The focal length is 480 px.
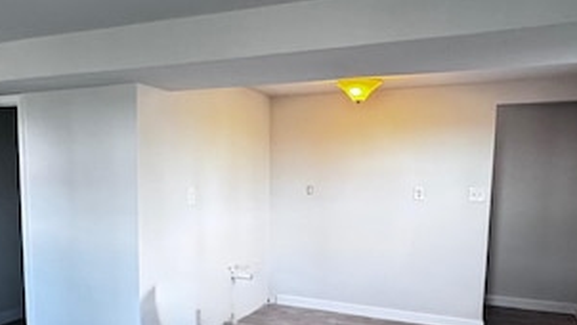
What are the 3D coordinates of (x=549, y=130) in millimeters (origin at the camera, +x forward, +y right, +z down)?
(5540, 2688, -287)

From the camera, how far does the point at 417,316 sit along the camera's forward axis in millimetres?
4860

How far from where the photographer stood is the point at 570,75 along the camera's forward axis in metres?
4.51

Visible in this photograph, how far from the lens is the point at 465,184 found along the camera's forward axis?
188 inches

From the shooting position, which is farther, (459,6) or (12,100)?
(12,100)

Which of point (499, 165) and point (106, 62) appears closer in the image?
point (106, 62)

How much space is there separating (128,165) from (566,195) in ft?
15.0

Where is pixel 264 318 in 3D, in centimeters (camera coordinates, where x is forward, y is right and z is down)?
(485, -27, 162)

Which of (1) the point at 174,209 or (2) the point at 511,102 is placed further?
(2) the point at 511,102

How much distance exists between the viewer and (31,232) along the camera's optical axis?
3.56m

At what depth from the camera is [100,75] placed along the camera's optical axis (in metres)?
2.95

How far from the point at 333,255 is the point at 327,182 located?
2.56ft

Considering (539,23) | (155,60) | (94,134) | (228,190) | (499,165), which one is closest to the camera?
(539,23)

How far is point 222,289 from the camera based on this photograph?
4403 mm

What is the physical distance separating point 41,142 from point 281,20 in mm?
2182

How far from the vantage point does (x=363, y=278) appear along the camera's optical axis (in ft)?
16.7

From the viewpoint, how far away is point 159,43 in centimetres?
268

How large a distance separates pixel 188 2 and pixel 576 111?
459 cm

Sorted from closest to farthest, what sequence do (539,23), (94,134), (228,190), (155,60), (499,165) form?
1. (539,23)
2. (155,60)
3. (94,134)
4. (228,190)
5. (499,165)

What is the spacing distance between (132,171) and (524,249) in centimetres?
441

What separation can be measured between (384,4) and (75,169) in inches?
93.8

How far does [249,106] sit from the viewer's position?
4.94 metres

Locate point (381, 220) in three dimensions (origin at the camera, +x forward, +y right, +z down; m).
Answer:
(5.05, 0.91, 0.62)
